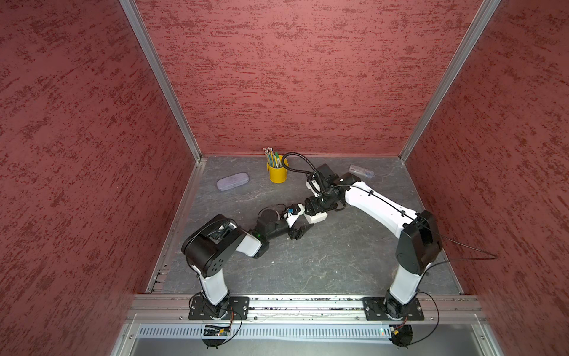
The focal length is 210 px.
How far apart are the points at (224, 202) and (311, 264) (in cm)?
49.7
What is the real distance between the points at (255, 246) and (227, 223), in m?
0.164
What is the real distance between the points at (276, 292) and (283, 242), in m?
0.193
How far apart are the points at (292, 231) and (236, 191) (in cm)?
41.8
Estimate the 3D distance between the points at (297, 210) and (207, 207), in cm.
50.3
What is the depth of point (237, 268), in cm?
84.6
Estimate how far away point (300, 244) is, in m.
0.911
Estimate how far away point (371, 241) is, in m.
0.922
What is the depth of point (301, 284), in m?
0.812
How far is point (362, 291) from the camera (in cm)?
80.0
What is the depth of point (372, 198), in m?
0.560
